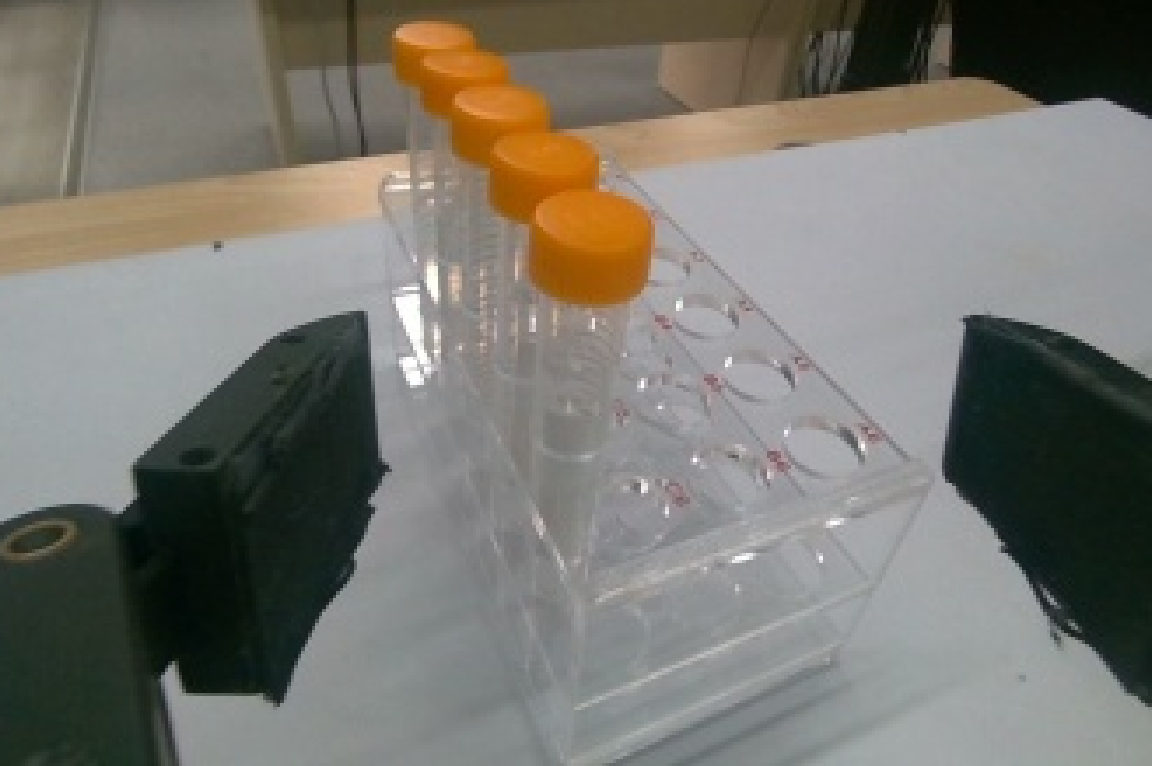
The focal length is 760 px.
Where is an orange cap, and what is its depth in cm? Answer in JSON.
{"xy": [593, 225], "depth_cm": 12.6}
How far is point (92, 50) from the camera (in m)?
2.299
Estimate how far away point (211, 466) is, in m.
0.061
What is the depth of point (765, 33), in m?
1.714
